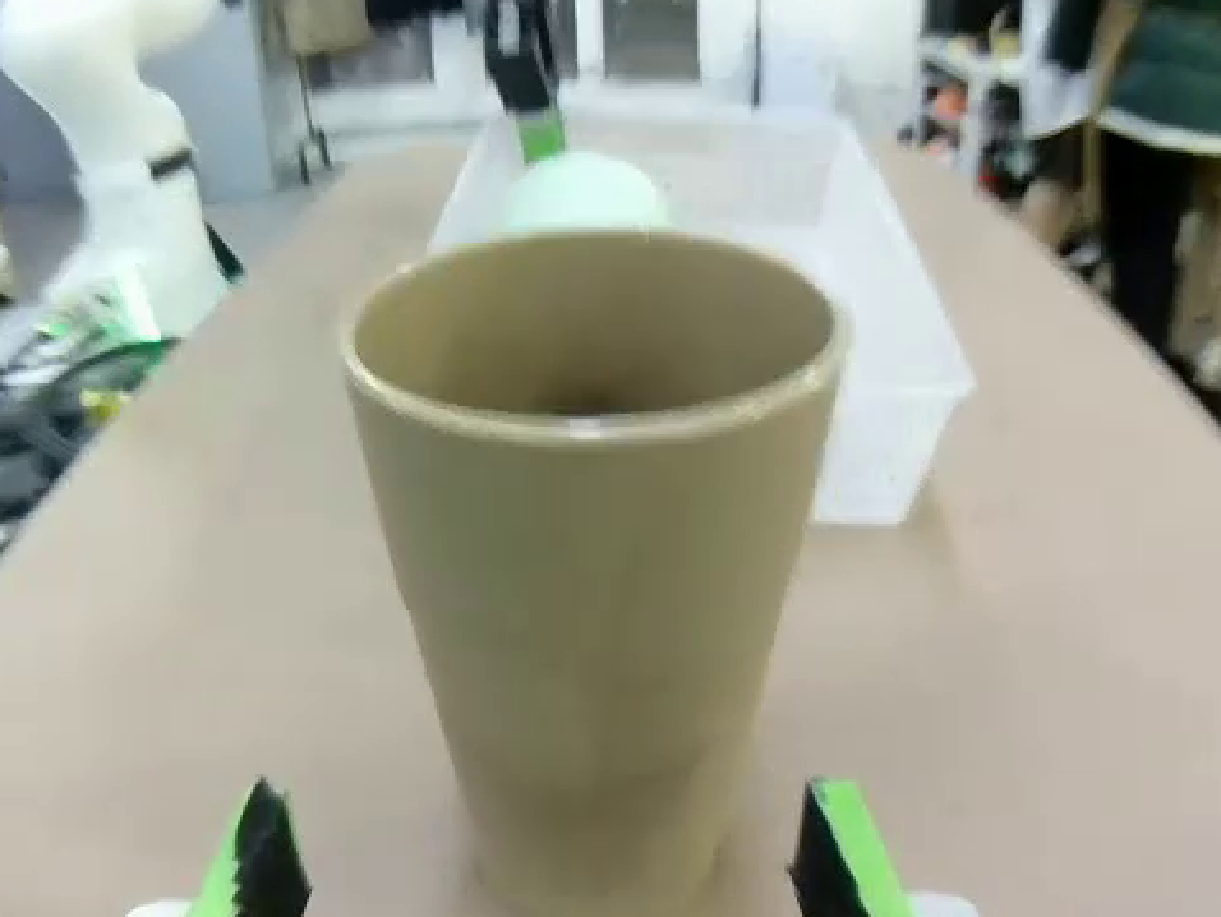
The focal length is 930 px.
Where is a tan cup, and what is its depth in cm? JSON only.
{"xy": [657, 489], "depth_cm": 12.9}
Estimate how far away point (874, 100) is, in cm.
368.9
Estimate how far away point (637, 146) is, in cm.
51.0
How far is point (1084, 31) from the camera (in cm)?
148.0
